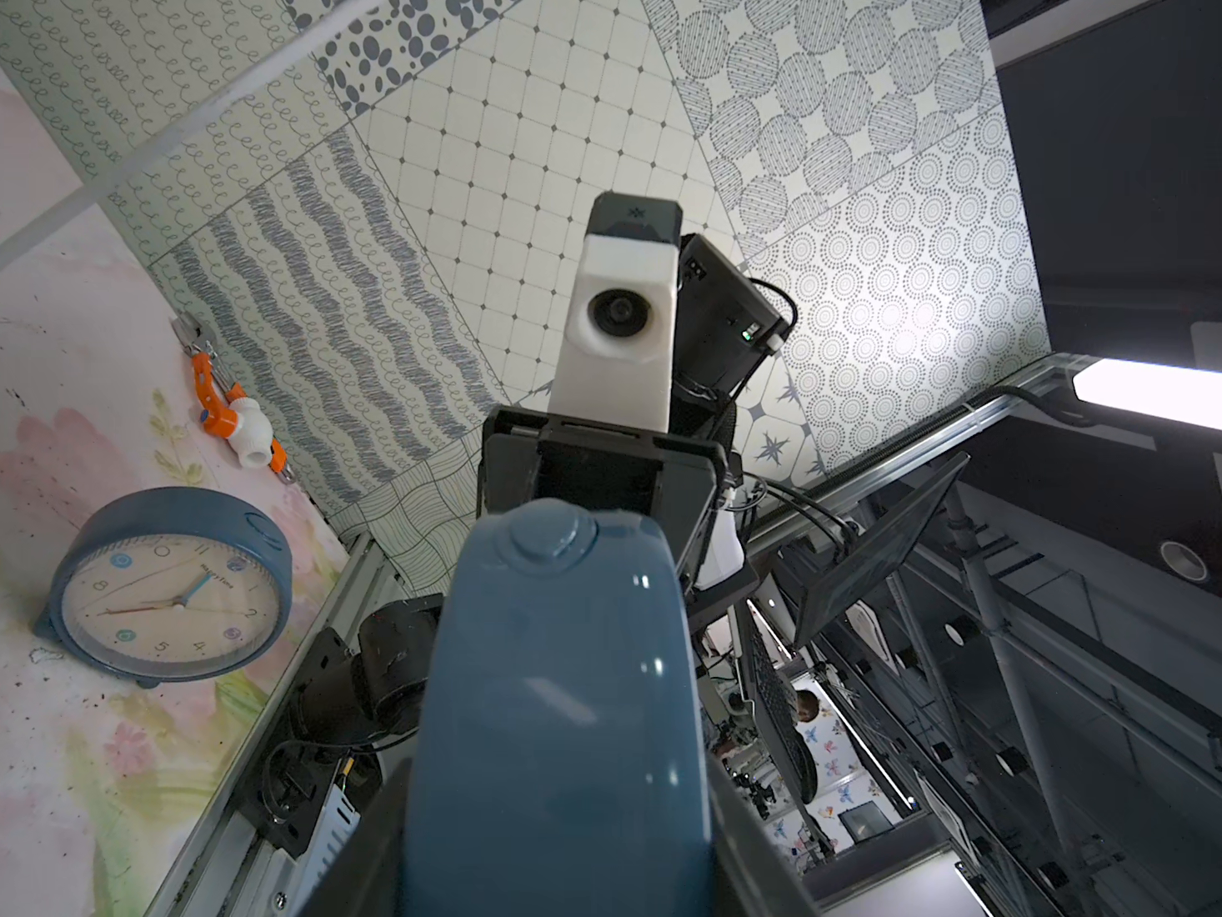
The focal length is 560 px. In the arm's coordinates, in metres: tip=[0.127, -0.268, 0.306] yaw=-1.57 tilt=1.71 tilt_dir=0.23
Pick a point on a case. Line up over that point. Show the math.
Case: pixel (561, 746)
Going straight down, the gripper lands: below the image
Gap right in the image ≈ -0.016 m
Gap up in the image ≈ -0.017 m (measured parallel to the ground, though from here the point appears above the landing spot)
Image right, in the arm's axes = (cos(yaw), sin(yaw)) = (cos(-1.57), sin(-1.57)) = (0.001, -1.000)
Image up, in the arm's axes = (-sin(yaw), cos(yaw)) = (1.000, 0.001)
Move = gap right · image right + gap up · image up = -0.016 · (0.001, -1.000) + (-0.017) · (1.000, 0.001) = (-0.017, 0.016) m
New position = tip + move = (0.127, -0.268) + (-0.017, 0.016) = (0.110, -0.252) m
Distance to move = √((-0.017)² + 0.016²) = 0.023 m
Lined up before the move (within 0.02 m)? 0.023 ≥ 0.02, so no
